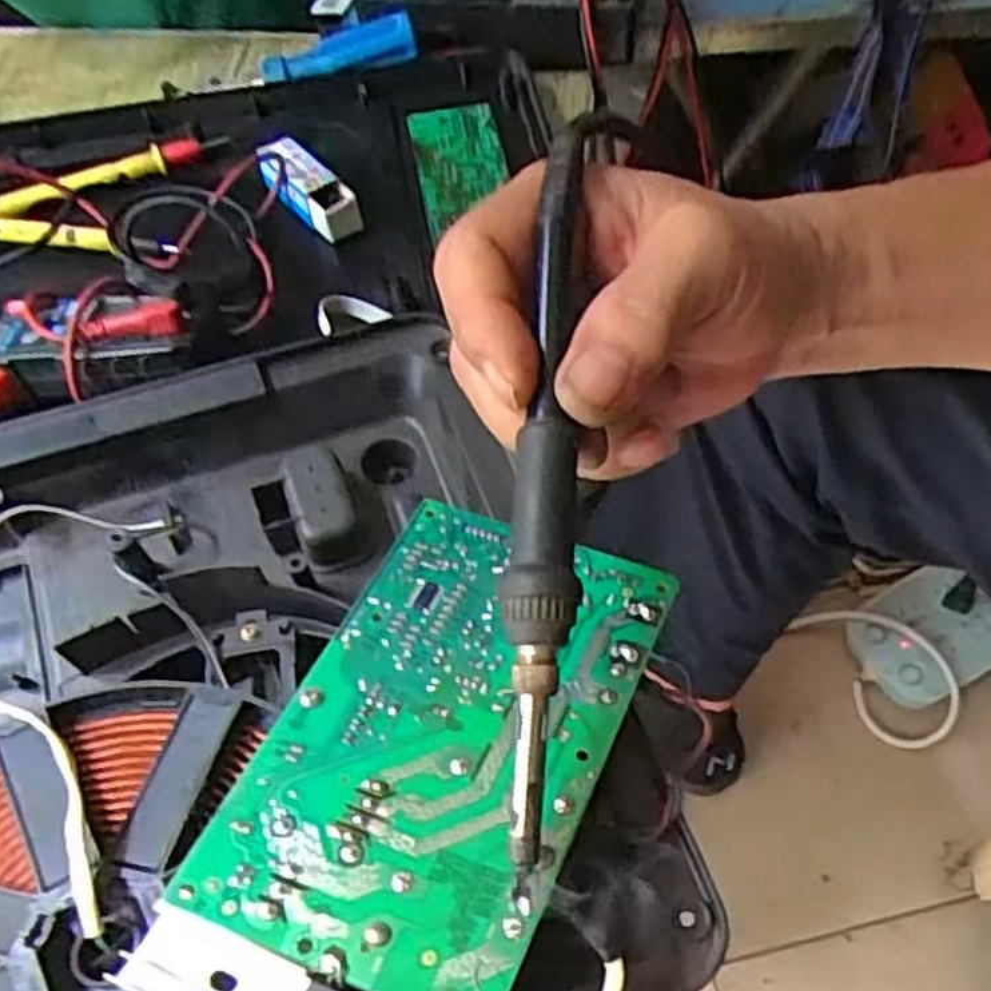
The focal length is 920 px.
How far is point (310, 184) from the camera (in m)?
0.466
